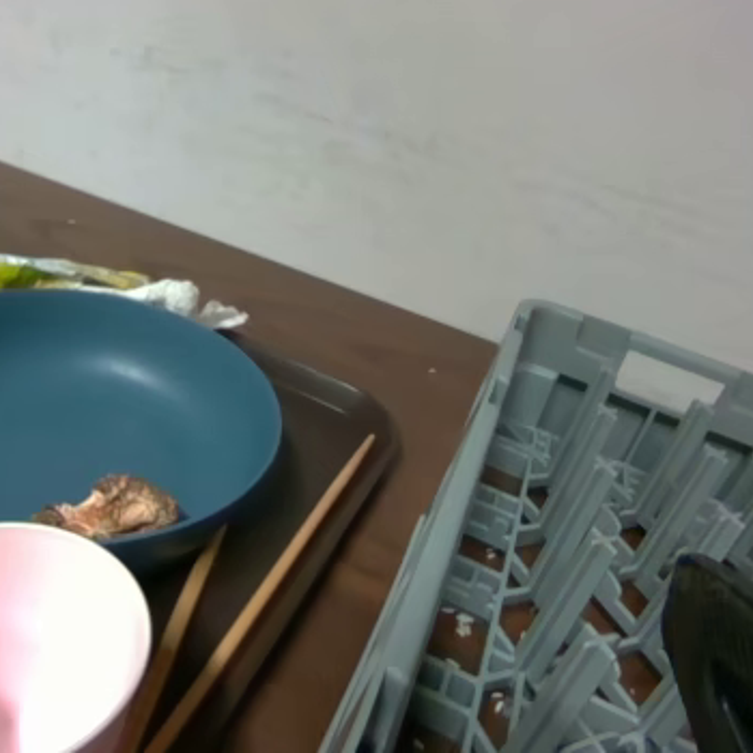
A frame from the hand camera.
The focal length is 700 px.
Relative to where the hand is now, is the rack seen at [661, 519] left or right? Right.
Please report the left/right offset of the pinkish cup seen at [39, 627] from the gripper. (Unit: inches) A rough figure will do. 3 inches left.
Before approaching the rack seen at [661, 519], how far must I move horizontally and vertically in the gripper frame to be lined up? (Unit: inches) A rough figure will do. 7 inches right, 6 inches down.
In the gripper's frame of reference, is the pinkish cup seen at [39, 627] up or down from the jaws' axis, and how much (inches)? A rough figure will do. 3 inches down.
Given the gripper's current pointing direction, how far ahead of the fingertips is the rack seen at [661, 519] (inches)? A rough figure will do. 9 inches.
